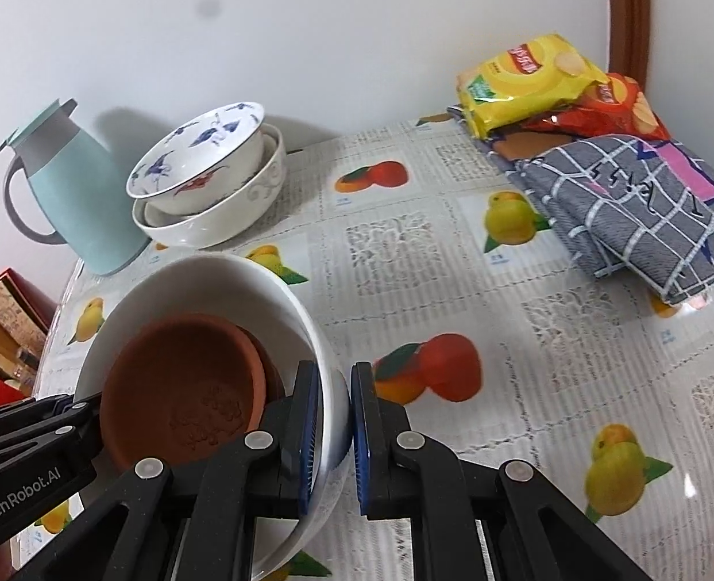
* **viewer distance to the pale blue thermos jug near (74,198):** 12.2 in
* **viewer distance to the white bowl near (212,287):** 5.2 in
* **viewer distance to point (346,403):** 3.8 in
* **viewer distance to the brown clay dish near (184,383):** 5.2 in
* **viewer distance to point (363,62):** 15.5 in
* **viewer distance to point (520,358):** 9.1 in
